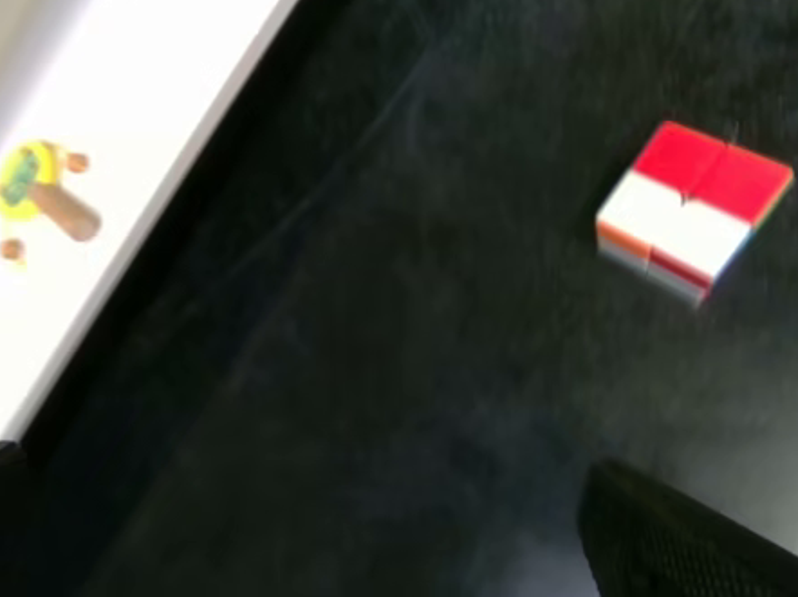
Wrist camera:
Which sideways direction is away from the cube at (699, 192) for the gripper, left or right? left
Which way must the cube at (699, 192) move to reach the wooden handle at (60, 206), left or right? left
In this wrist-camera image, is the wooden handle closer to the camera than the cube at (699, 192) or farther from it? farther
